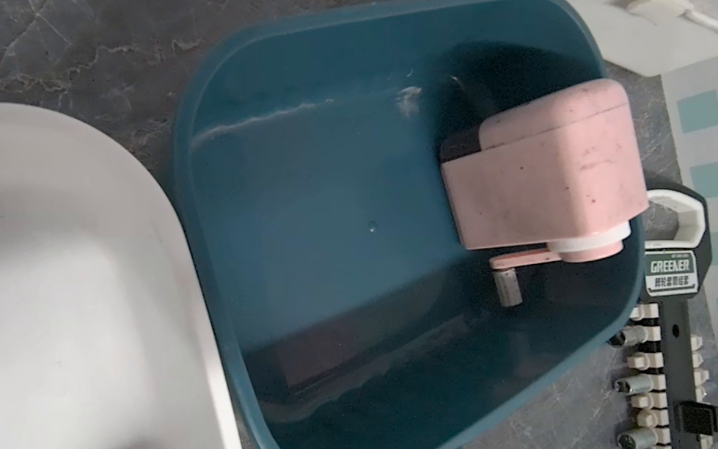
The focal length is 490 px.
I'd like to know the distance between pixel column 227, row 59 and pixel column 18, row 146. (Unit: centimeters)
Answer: 7.1 centimeters
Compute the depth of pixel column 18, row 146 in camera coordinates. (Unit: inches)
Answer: 5.0 inches
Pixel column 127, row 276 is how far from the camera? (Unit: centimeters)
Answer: 17.9 centimeters
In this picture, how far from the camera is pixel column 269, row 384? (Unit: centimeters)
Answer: 22.1 centimeters
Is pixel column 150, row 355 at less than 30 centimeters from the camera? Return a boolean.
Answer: True
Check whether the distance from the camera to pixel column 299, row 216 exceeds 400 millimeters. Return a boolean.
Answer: False
